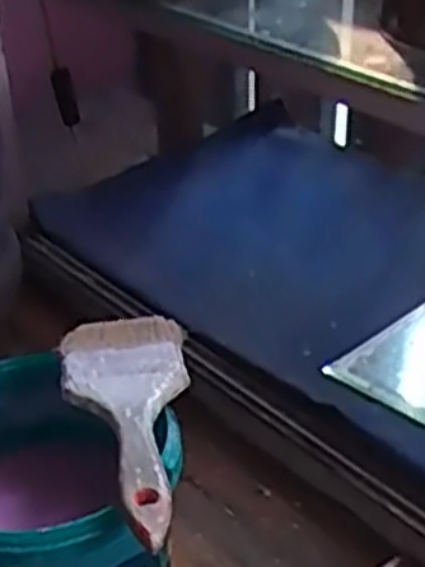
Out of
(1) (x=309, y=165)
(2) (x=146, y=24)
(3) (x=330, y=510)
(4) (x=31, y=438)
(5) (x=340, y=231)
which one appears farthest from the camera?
(1) (x=309, y=165)

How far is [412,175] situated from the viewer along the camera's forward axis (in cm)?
114.4

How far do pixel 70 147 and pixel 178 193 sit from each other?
0.403 feet

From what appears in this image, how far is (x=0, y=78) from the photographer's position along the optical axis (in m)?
0.923

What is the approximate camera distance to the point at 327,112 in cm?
119.1

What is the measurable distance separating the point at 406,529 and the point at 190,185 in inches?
19.91

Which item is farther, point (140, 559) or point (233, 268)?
point (233, 268)

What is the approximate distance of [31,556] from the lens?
487mm

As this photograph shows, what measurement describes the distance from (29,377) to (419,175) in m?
0.662

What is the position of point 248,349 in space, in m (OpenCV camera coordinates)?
(0.030, 0.055, 0.800)

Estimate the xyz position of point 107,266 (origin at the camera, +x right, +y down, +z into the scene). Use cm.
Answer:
(-9.7, -1.5, 88.5)

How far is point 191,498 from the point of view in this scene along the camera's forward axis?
72.0cm

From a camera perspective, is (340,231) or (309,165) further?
(309,165)

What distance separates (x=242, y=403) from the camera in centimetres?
73.0

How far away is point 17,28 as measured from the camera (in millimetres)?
908

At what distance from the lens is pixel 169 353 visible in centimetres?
58.1

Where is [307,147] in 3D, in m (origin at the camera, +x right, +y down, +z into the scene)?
(0.108, -0.154, 1.130)

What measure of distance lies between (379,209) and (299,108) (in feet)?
0.628

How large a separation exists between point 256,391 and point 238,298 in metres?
0.155

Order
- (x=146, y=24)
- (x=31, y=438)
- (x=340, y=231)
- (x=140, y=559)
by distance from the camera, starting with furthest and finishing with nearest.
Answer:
1. (x=340, y=231)
2. (x=146, y=24)
3. (x=31, y=438)
4. (x=140, y=559)

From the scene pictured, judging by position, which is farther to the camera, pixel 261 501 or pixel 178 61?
pixel 178 61

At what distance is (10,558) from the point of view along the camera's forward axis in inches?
19.14

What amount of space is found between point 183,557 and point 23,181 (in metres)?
0.439
